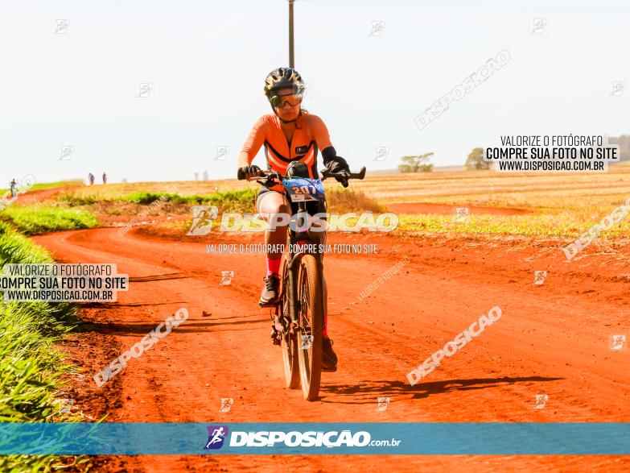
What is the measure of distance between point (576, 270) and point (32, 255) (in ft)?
32.8

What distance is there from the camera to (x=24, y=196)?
66.5m

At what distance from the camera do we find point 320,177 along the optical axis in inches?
258

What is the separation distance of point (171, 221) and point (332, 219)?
10.4m

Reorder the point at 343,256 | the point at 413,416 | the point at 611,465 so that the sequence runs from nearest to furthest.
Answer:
1. the point at 611,465
2. the point at 413,416
3. the point at 343,256

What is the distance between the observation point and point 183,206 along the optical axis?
48.9 metres

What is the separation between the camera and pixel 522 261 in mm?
14015

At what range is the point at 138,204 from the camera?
5463 cm

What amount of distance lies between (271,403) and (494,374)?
2.20 meters

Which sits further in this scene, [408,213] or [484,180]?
[484,180]

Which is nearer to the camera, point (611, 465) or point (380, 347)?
point (611, 465)

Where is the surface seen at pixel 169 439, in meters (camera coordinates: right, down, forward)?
(-1.03, 1.44, 5.05)

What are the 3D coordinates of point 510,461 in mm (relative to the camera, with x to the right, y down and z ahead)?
(1218, 1399, 4480)

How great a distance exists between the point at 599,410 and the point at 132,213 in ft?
159

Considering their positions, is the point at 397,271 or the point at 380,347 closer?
the point at 380,347

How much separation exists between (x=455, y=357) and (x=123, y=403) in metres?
3.46

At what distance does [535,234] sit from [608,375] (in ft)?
33.6

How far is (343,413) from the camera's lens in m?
5.60

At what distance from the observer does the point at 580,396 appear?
5.94 meters

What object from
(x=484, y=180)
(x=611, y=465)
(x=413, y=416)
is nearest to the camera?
(x=611, y=465)

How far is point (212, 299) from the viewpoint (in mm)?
12141

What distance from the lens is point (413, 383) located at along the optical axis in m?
6.47

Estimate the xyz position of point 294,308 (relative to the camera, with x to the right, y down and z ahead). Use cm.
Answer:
(-19, 63, 631)
